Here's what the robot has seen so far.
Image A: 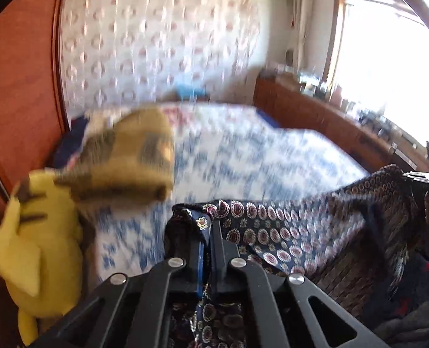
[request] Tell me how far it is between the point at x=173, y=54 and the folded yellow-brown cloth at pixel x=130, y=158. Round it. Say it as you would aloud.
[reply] Seventy-six inches.
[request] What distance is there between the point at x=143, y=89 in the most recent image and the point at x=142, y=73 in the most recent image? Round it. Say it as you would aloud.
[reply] Seven inches.
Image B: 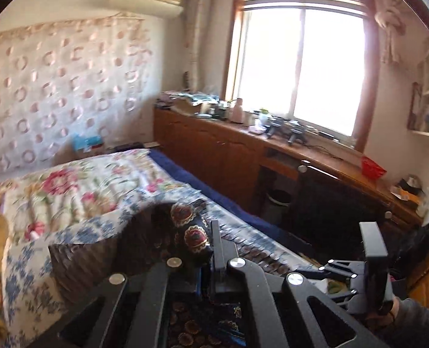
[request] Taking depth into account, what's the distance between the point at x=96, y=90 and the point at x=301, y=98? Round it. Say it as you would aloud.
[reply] Seventy-nine inches.
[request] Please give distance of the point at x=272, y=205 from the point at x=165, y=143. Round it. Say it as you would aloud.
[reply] Fifty-four inches.
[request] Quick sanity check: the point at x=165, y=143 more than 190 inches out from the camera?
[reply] No.
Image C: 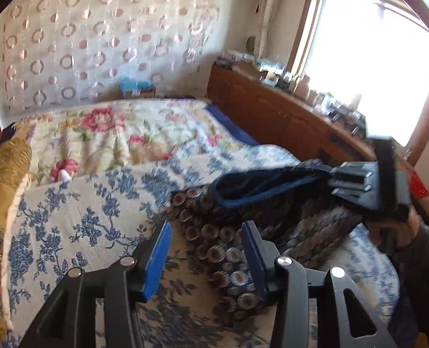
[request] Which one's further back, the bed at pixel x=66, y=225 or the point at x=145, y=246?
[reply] The bed at pixel x=66, y=225.
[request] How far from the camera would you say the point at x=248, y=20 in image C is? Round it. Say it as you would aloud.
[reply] Sixty-five inches.
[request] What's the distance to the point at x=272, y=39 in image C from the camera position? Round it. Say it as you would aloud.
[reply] Sixty-two inches.
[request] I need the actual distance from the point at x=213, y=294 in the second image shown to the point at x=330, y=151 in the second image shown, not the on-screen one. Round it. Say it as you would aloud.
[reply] Sixty-two inches.
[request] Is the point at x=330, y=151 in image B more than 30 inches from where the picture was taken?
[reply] Yes.
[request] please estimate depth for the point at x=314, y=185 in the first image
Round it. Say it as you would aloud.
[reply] Fourteen inches.
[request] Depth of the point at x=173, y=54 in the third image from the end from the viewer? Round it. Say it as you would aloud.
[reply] Sixty-six inches.
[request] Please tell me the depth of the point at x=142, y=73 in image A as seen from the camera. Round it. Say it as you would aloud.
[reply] Sixty-six inches.
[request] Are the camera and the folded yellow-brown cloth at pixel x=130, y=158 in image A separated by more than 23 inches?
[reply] No.
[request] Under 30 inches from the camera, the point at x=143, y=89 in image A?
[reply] No.
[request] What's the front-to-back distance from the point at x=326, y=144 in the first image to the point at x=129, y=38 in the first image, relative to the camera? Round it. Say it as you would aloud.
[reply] Thirty-two inches.
